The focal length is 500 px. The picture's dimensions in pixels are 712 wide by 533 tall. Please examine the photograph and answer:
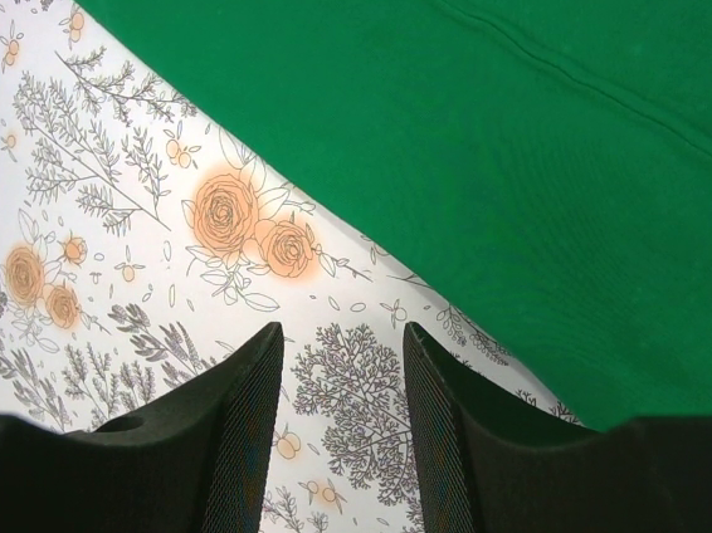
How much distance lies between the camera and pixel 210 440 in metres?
0.072

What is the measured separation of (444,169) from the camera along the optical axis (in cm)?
19.0

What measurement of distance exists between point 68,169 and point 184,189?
0.093m

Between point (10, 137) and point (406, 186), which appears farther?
point (10, 137)

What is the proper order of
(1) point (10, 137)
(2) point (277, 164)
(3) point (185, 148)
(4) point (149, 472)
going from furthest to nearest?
(1) point (10, 137)
(3) point (185, 148)
(2) point (277, 164)
(4) point (149, 472)

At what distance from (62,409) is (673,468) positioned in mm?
361

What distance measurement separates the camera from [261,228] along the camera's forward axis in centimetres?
24.0

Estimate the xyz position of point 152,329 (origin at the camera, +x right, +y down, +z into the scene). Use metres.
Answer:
(-0.114, 0.036, 0.275)

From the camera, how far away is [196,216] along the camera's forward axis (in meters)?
0.256

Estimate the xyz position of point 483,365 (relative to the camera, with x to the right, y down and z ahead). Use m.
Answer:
(0.052, 0.040, 0.201)

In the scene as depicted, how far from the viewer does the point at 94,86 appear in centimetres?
28.0

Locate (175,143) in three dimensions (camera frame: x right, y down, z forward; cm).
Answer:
(-9.5, -6.5, 25.8)

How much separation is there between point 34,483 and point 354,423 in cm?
19.9

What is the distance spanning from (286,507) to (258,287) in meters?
0.112

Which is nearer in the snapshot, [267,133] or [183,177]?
[267,133]

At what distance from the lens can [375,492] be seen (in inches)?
8.85

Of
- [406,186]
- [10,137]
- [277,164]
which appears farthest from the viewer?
[10,137]

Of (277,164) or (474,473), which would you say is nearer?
(474,473)

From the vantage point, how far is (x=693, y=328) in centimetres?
15.5

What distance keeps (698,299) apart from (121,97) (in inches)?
11.21

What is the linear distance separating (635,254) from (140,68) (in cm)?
25.4

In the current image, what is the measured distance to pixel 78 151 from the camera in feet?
0.948

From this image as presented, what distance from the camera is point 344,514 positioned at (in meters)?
0.233
